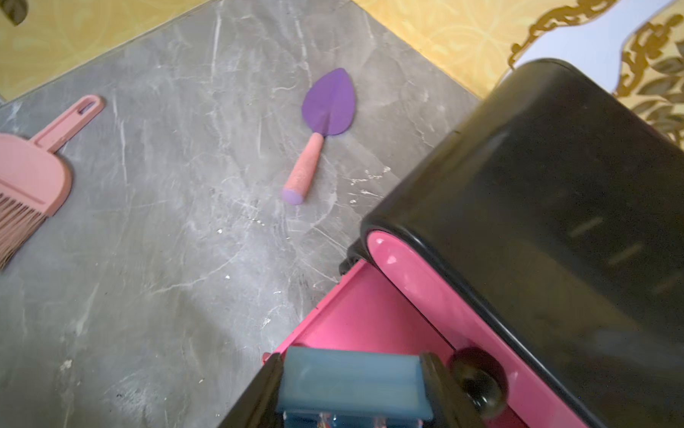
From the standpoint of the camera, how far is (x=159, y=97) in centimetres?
34.1

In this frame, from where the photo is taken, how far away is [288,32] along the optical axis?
41.9 cm

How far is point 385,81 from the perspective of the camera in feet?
1.36

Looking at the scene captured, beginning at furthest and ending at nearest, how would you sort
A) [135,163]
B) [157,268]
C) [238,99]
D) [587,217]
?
1. [238,99]
2. [135,163]
3. [157,268]
4. [587,217]

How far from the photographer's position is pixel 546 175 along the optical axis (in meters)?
0.15

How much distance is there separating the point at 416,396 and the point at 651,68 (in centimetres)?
47.4

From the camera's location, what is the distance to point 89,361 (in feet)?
0.76

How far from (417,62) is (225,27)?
1.019ft

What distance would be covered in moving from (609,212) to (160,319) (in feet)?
1.18

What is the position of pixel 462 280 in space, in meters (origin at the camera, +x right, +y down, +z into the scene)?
(0.056, 0.029, 0.118)

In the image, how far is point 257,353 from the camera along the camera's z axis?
252mm

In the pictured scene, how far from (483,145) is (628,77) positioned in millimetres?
351

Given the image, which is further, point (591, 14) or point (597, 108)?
point (591, 14)

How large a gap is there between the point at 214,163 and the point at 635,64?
1.746 ft

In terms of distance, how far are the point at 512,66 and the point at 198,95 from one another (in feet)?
1.52

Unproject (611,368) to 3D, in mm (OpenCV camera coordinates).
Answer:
(121, 65, 110)

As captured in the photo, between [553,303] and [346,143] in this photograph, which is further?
[346,143]

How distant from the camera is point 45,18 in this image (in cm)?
34.6

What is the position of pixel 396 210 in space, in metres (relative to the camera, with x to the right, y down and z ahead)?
(0.029, -0.002, 0.136)

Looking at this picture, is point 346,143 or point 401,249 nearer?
point 401,249

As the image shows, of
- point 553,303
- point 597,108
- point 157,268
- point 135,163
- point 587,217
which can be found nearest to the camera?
point 553,303

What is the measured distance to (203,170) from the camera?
314 millimetres

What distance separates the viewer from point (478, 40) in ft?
1.33
